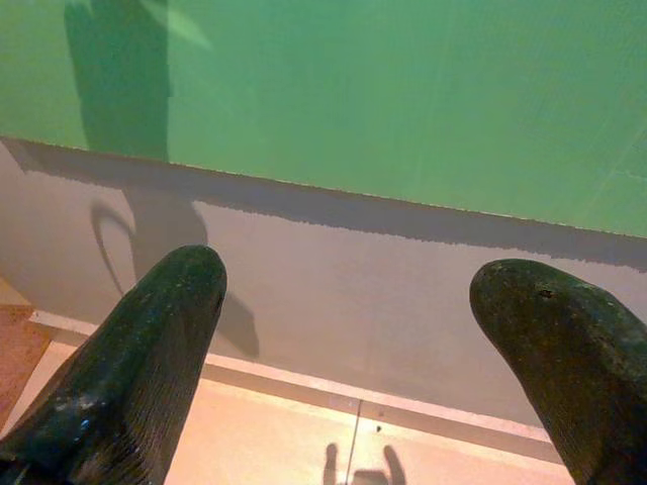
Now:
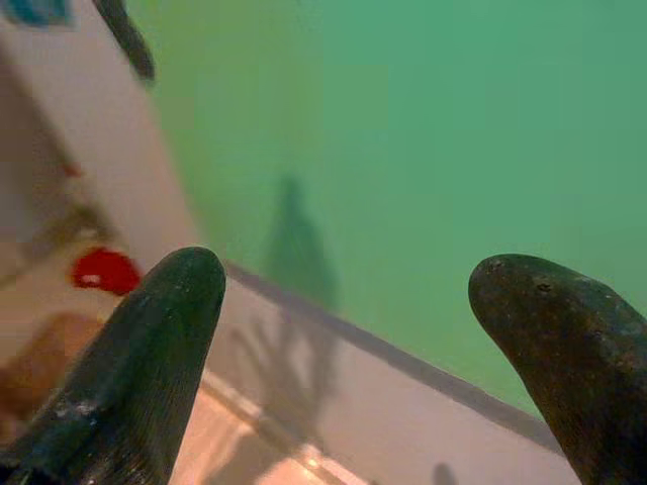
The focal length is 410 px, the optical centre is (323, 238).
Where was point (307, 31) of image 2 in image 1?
out of view
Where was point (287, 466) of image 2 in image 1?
hidden
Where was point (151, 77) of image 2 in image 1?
out of view
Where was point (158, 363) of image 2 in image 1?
on the gripper
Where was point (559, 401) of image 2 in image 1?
on the gripper
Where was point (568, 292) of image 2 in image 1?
on the gripper
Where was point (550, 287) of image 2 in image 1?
on the gripper
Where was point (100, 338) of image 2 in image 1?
on the gripper
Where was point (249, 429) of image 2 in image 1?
hidden
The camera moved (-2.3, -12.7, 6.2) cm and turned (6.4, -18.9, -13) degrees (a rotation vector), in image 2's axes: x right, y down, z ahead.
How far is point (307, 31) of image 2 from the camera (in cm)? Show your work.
In image 1: out of view, so can't triangulate
Depth by eye: about 19.6 cm
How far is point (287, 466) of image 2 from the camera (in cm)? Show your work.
In image 1: hidden, so can't triangulate
Depth by eye: about 79.3 cm
